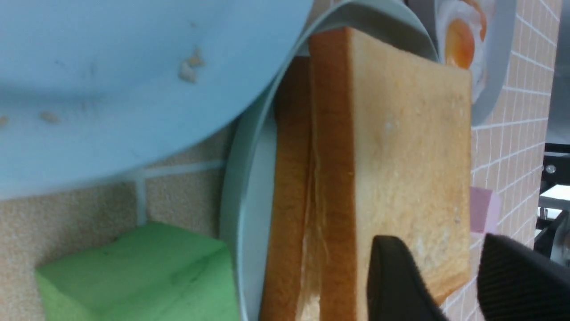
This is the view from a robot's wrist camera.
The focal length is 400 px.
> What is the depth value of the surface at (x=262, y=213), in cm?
Looks like 15.7 centimeters.
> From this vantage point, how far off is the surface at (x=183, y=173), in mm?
I'd estimate 130 millimeters.
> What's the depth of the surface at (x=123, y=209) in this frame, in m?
The surface at (x=123, y=209) sits about 0.115 meters away.
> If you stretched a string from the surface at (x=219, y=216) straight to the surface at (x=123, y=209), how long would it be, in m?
About 0.036 meters apart.
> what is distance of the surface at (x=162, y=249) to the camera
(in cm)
It's roughly 10.2 centimeters from the lens.
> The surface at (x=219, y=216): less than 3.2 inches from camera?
no
